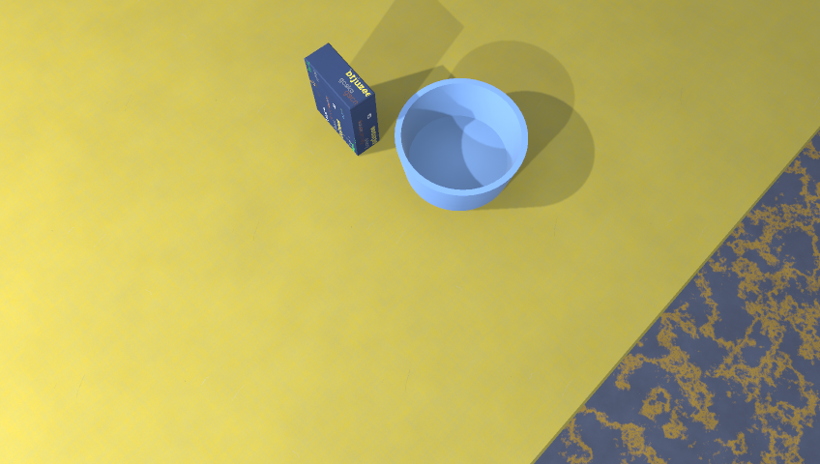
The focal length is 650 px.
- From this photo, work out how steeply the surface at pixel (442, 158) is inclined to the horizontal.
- 0°
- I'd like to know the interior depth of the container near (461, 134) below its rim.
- 1.5 inches
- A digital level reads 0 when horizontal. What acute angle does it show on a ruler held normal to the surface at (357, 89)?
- 90°
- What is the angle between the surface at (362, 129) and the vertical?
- 0°
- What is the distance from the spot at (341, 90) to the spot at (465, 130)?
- 4.4 inches
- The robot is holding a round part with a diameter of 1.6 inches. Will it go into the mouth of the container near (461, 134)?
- yes
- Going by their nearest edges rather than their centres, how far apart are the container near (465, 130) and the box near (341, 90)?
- 0.6 inches
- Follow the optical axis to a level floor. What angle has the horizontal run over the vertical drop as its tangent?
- 21°
